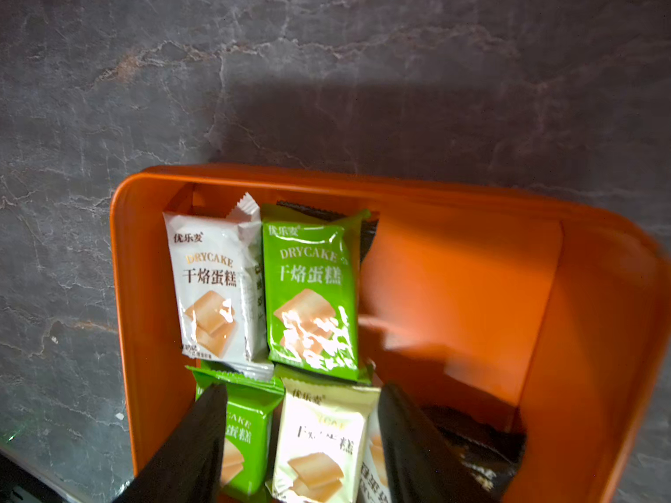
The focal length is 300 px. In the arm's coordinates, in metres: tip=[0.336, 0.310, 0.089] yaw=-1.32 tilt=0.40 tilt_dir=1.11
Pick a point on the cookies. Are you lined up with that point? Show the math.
Cookies: at (311, 291)
Going straight down, the gripper lands at: (330, 331)
Offset right in the picture: about -0.009 m
Offset up in the picture: about 0.017 m
Picture right, in the arm's axes = (cos(yaw), sin(yaw)) = (cos(-1.32), sin(-1.32)) = (0.248, -0.969)
Picture up, in the arm's axes = (-sin(yaw), cos(yaw)) = (0.969, 0.248)
Move = offset right * picture right + offset up * picture up = -0.009 * (0.248, -0.969) + 0.017 * (0.969, 0.248) = (0.014, 0.013) m
Target = tip + move = (0.336, 0.310) + (0.014, 0.013) = (0.350, 0.323) m
Length of the move = sqrt(0.014^2 + 0.013^2) = 0.019 m
Lined up (within 0.02 m)? 0.019 < 0.02, so yes
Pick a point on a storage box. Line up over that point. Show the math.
Storage box: at (593, 341)
Going straight down, the gripper lands at: (330, 331)
Offset right in the picture: about 0.093 m
Offset up in the picture: about 0.015 m, ignoring height (the point only appears below the landing spot because of the viewpoint)
Picture right, in the arm's axes = (cos(yaw), sin(yaw)) = (cos(-1.32), sin(-1.32)) = (0.248, -0.969)
Picture up, in the arm's axes = (-sin(yaw), cos(yaw)) = (0.969, 0.248)
Move = offset right * picture right + offset up * picture up = 0.093 * (0.248, -0.969) + 0.015 * (0.969, 0.248) = (0.038, -0.086) m
Target = tip + move = (0.336, 0.310) + (0.038, -0.086) = (0.374, 0.224) m
Length of the move = sqrt(0.038^2 + (-0.086)^2) = 0.094 m
Lined up before the move (within 0.02 m)? 0.094 >= 0.02, so no
